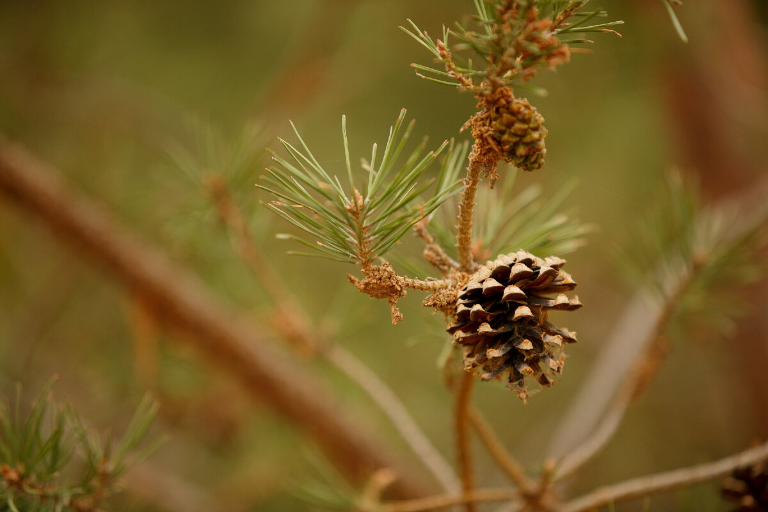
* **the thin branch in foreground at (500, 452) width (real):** 0.5 centimetres
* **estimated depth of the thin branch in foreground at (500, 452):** 21.1 centimetres
